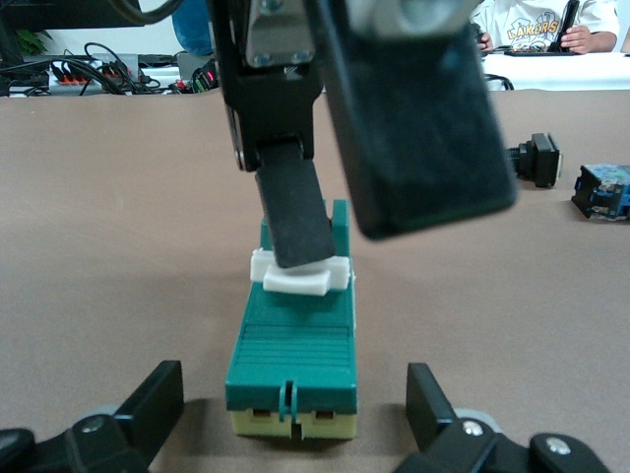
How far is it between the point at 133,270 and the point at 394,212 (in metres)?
0.20

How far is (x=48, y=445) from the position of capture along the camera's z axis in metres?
0.10

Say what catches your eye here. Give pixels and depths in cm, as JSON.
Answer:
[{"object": "load switch", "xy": [296, 344], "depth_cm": 13.7}]

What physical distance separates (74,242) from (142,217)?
0.05 metres

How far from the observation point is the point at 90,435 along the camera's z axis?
102 millimetres

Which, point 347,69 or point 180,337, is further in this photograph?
point 180,337

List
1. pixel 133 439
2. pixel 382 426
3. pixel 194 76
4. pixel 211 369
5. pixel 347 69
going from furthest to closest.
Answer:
1. pixel 194 76
2. pixel 211 369
3. pixel 382 426
4. pixel 133 439
5. pixel 347 69

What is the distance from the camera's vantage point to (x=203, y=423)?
0.466 feet

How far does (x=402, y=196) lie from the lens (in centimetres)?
7.3

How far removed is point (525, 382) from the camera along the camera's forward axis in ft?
0.51

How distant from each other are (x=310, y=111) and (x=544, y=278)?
0.17 metres

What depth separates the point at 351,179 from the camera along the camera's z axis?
0.08m

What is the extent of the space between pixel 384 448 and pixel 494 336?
0.262 ft

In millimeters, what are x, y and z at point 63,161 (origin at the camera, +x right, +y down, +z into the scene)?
(-261, -82, 387)

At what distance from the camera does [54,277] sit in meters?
0.22

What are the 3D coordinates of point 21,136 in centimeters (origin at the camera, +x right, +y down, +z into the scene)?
(-36.1, -12.7, 45.9)

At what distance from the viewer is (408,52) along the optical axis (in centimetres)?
7.1

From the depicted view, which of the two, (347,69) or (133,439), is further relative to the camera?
(133,439)
